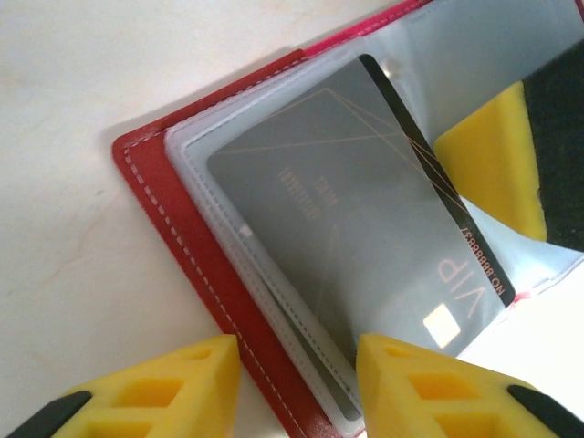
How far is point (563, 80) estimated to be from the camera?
0.068 metres

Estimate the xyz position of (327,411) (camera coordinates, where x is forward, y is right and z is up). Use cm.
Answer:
(10.2, 1.0, -5.5)

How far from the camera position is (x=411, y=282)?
10.5cm

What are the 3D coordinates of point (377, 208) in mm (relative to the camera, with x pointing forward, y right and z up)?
(103, 24, 3)

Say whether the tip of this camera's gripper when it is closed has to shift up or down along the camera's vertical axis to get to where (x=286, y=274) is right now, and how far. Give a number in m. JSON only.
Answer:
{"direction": "up", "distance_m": 0.020}

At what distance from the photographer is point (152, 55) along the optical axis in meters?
0.094

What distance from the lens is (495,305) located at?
11.3 centimetres

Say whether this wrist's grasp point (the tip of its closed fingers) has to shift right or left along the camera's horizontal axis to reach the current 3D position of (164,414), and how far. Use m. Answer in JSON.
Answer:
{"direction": "left", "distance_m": 0.022}

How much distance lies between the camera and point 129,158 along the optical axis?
0.302 feet

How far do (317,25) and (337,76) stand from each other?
0.017m

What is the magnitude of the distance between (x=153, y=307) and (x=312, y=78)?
0.076 meters

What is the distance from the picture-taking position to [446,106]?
0.117 metres

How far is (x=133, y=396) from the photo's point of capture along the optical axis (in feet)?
0.218

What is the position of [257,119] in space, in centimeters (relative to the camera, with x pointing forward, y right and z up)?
(9.7, -0.9, 2.7)

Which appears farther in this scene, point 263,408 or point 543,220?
point 263,408

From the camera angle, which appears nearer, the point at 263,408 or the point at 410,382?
the point at 410,382

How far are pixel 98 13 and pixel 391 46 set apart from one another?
0.274 ft

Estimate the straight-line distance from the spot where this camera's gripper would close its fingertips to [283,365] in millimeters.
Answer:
11

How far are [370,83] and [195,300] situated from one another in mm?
80

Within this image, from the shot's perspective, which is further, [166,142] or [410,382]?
[166,142]

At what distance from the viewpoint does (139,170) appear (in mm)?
93

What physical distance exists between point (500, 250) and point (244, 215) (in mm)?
86

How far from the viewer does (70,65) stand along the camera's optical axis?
89 millimetres

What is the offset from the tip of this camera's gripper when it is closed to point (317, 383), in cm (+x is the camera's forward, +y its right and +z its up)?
(0.7, 0.5, -1.2)

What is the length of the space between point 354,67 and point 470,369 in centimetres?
8.4
